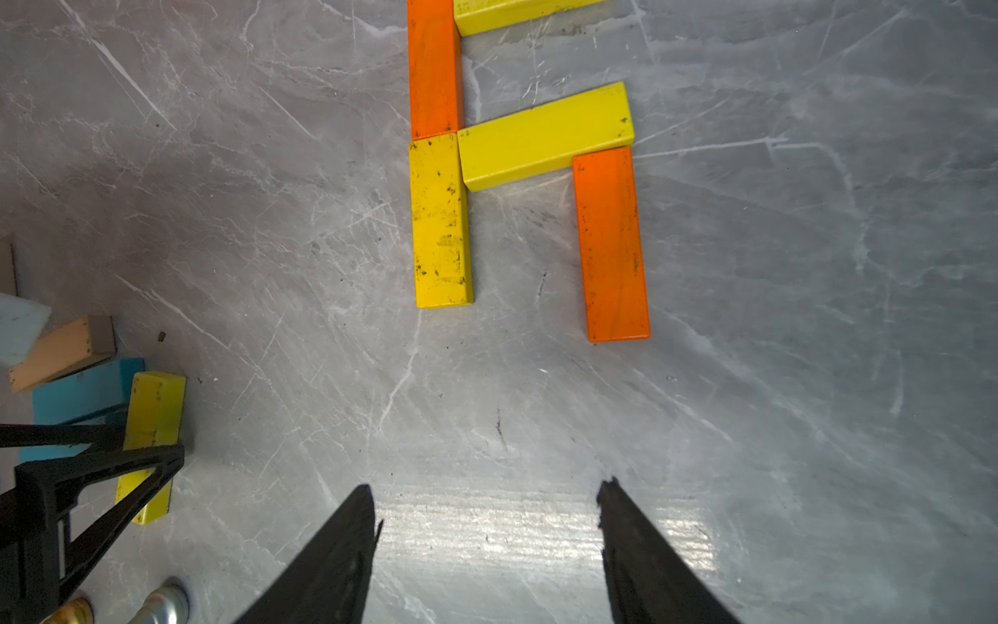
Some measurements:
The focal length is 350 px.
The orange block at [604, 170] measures 2.9 cm across.
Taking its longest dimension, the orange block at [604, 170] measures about 8.9 cm.
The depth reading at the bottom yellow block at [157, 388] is 23.4 cm.
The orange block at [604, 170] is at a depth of 17.6 cm.
